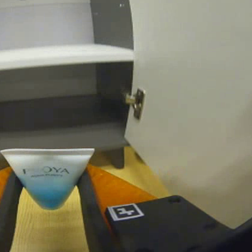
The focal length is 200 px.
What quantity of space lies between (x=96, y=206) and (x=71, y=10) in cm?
59.9

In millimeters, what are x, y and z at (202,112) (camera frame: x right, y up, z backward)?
(97, 15, -230)

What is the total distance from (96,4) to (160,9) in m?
0.307

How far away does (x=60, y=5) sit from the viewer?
456 mm

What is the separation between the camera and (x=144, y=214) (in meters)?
0.085

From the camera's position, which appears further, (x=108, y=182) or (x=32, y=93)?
(x=32, y=93)

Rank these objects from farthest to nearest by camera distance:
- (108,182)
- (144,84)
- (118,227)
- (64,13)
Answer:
(64,13), (144,84), (108,182), (118,227)

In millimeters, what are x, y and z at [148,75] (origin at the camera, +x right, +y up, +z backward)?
(42, 94, -322)

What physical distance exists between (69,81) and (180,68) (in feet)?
1.408

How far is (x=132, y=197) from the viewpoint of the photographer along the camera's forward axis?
0.359ft

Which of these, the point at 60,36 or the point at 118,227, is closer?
the point at 118,227

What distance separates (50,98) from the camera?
0.576 meters

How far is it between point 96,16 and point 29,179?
52.8 cm

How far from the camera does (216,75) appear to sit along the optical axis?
0.640ft

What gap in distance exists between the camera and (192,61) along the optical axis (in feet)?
0.732

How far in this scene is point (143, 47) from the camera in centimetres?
31.2

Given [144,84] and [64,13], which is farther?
[64,13]

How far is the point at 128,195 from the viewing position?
0.112 meters

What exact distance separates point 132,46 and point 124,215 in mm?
339

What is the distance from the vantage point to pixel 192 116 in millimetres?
246

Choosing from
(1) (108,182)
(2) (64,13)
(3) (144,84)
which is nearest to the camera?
(1) (108,182)

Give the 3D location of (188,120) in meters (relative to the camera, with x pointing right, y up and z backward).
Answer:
(0.086, 0.005, -0.255)

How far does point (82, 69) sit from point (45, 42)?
0.150 meters
